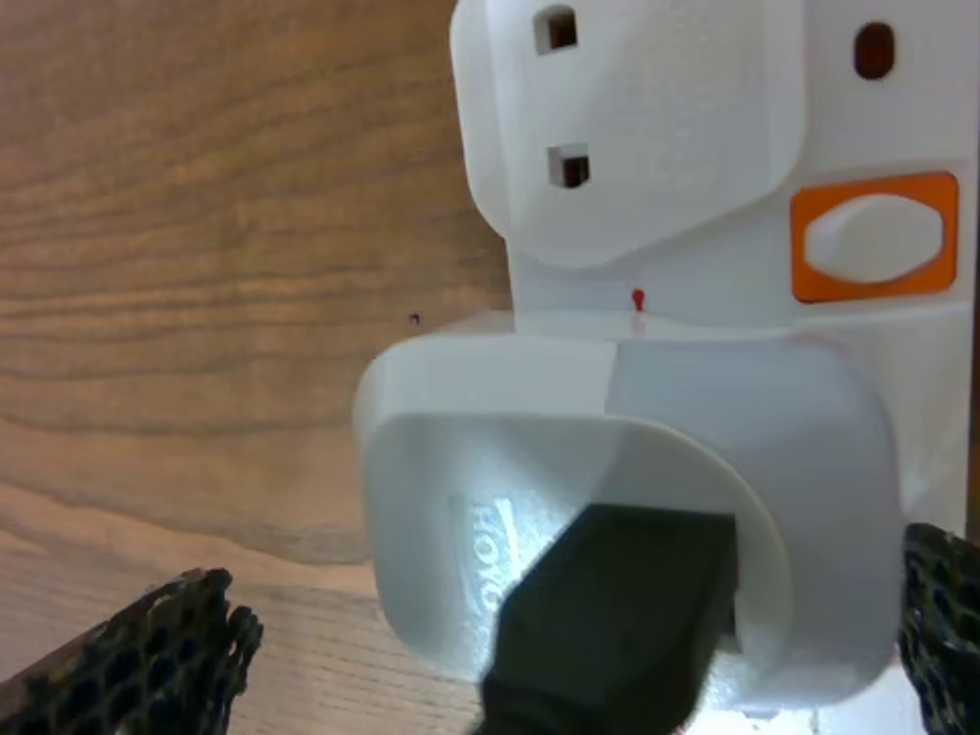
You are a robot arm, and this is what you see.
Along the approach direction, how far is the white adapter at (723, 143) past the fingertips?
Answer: 0.017 m
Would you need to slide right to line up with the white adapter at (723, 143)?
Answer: yes
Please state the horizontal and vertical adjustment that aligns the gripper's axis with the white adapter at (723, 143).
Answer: right: 0.024 m / up: 0.062 m
